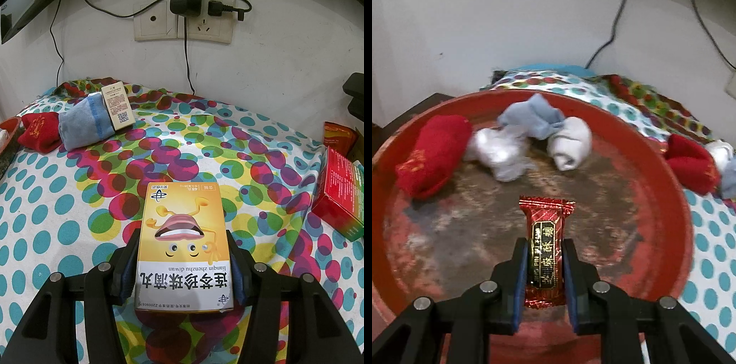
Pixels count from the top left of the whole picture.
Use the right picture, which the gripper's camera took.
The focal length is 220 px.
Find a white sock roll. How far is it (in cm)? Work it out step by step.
Pixel: (570, 146)
Opposite edges: (556, 133), (586, 158)
Apparent size = sqrt((586 - 556)^2 + (158 - 133)^2) = 39 px
True size: about 4.3 cm
Depth = focal length * true size / apparent size = 220 * 4.3 / 39 = 24.3 cm
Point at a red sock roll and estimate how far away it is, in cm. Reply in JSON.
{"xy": [430, 162], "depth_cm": 17.4}
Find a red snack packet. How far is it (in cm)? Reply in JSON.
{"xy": [545, 247], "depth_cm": 11.0}
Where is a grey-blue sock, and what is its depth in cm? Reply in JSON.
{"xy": [534, 116], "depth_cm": 21.5}
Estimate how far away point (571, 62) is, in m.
0.410
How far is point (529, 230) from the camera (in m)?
0.115
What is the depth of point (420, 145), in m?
0.179
